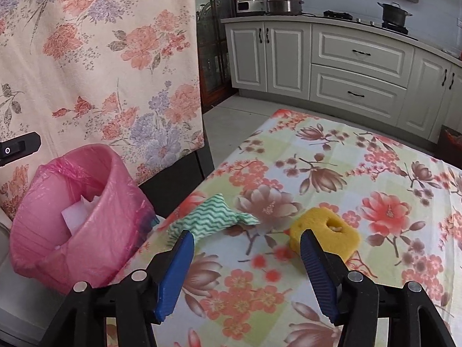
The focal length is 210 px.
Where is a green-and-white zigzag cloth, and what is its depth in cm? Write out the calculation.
Pixel: (211, 218)
Edges: (204, 201), (214, 233)
Apparent size = √((214 - 204)² + (233 - 201)²) = 34 px
Actual size ≈ 3.8 cm
Distance from the camera = focal length · actual size / apparent size = 210 · 3.8 / 34 = 23.5 cm
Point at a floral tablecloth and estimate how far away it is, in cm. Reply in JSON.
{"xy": [400, 230], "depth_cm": 21.3}
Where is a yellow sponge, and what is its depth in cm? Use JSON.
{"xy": [328, 230], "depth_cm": 19.7}
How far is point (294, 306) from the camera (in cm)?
17.6
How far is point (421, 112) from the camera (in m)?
1.06
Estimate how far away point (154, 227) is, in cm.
30.8
